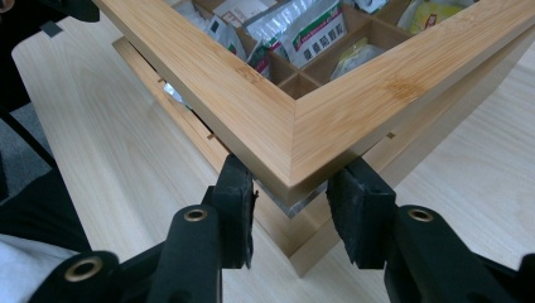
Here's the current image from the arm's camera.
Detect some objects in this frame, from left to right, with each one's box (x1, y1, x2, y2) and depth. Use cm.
1. clear plastic packet: [164, 83, 192, 110], 17.5 cm
2. clear plastic packet: [242, 0, 318, 58], 19.0 cm
3. clear plastic packet: [280, 0, 347, 68], 19.6 cm
4. clear plastic packet: [331, 38, 385, 81], 19.5 cm

